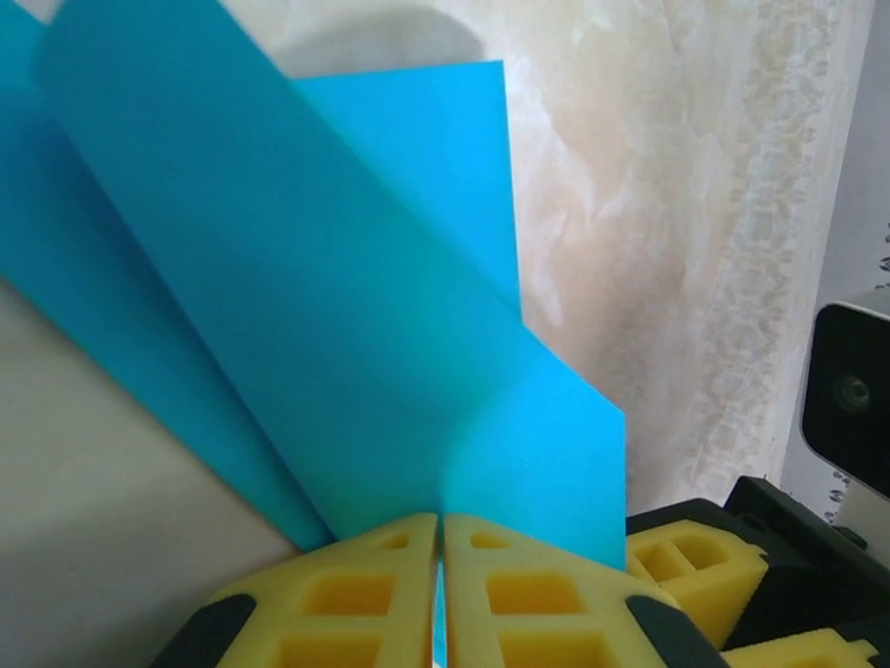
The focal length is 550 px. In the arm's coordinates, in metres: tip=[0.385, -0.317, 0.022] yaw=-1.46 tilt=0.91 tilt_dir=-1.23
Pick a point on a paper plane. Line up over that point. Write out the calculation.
Paper plane: pixel (346, 308)
Spot straight below the gripper: (413, 525)
Offset right in the picture ≈ -0.019 m
Offset up in the picture ≈ 0.043 m
Picture right, in the arm's axes = (cos(yaw), sin(yaw)) = (cos(-1.46), sin(-1.46)) = (0.111, -0.994)
Picture up, in the arm's axes = (-sin(yaw), cos(yaw)) = (0.994, 0.111)
Move = offset right × picture right + offset up × picture up = -0.019 × (0.111, -0.994) + 0.043 × (0.994, 0.111) = (0.041, 0.024) m
Target = tip + move = (0.385, -0.317) + (0.041, 0.024) = (0.426, -0.293) m
Distance to move = √(0.041² + 0.024²) = 0.048 m
Already lined up (within 0.02 m)? 0.048 ≥ 0.02, so no
